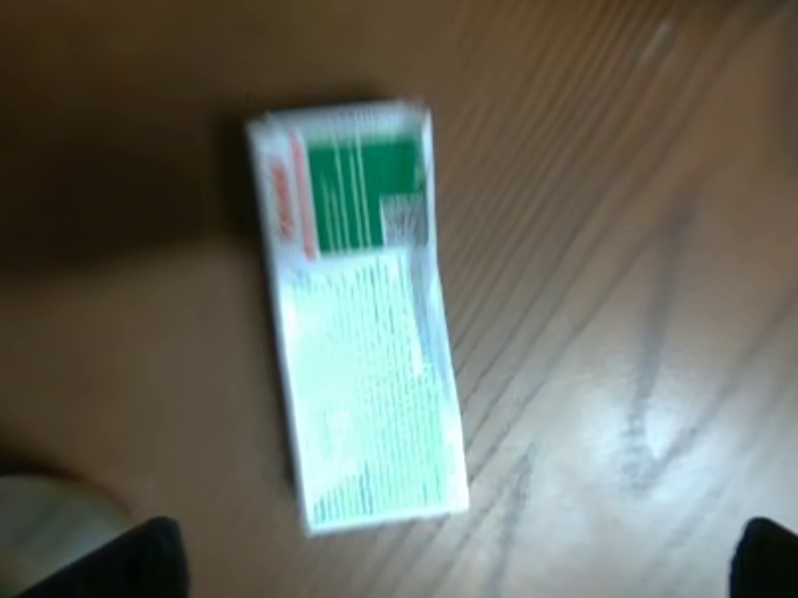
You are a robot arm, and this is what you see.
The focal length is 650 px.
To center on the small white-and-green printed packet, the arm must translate left.
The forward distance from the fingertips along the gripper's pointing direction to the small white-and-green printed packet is 10 cm.
